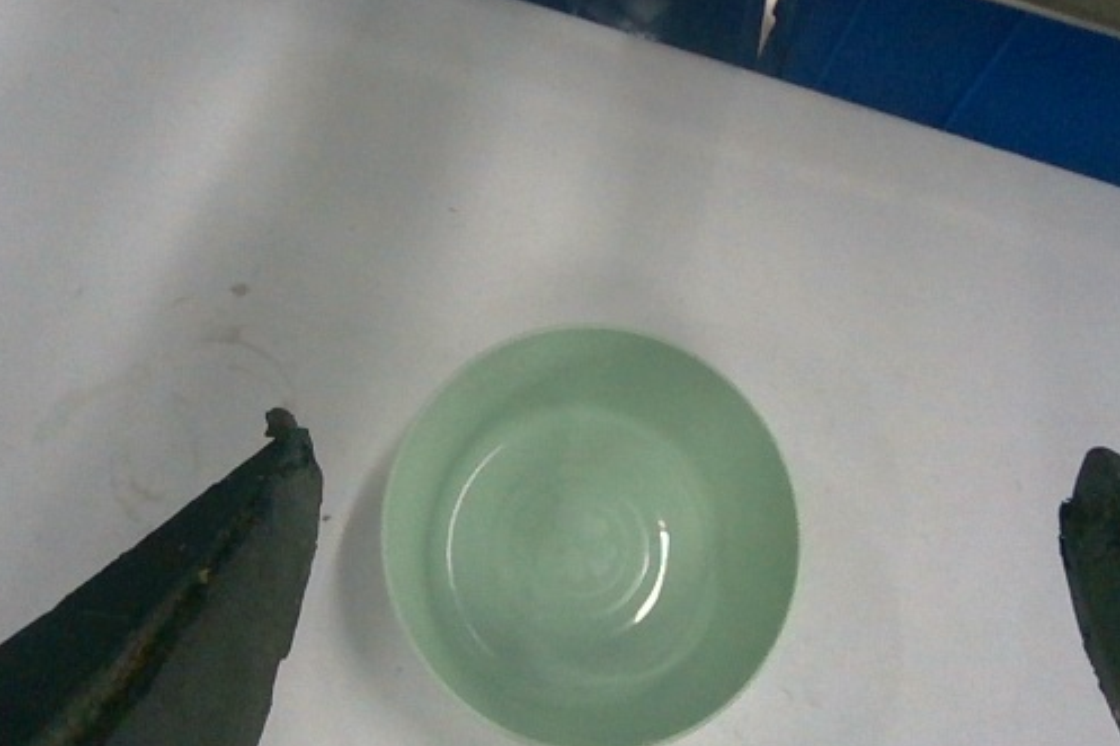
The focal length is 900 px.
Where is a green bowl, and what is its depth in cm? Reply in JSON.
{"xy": [591, 537], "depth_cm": 29.4}
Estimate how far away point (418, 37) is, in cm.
38.8
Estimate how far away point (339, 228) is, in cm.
33.5
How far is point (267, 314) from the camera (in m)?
0.31
